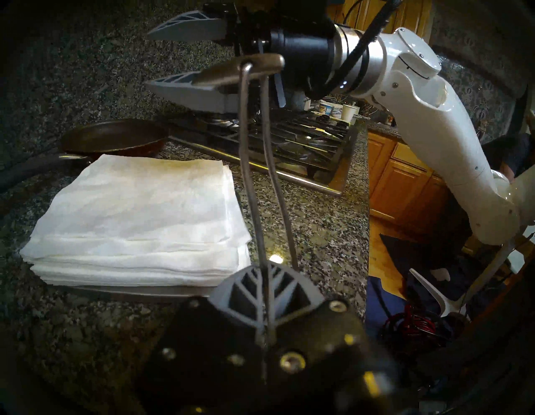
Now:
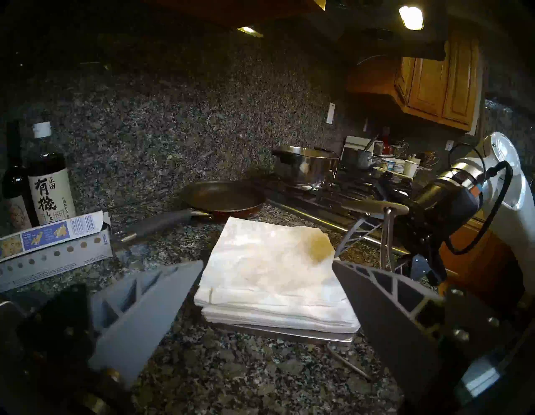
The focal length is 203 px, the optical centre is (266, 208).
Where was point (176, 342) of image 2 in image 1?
[26, 316]
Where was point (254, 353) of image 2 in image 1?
[107, 330]
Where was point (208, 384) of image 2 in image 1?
[55, 368]
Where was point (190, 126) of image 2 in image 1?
[79, 58]
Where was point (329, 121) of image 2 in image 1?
hidden
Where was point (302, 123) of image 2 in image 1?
[228, 56]
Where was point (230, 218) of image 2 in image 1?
[102, 156]
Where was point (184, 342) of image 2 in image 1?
[33, 317]
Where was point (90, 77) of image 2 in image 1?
out of view
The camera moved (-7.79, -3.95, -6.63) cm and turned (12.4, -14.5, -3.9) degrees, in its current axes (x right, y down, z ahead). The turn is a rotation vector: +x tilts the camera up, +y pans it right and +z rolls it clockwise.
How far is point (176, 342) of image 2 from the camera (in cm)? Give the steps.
In image 1: (26, 316)
Lens distortion: too large to triangulate
Estimated depth ≈ 19.2 cm
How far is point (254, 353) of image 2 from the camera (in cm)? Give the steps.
In image 1: (107, 330)
Lens distortion: too large to triangulate
Estimated depth ≈ 19.4 cm
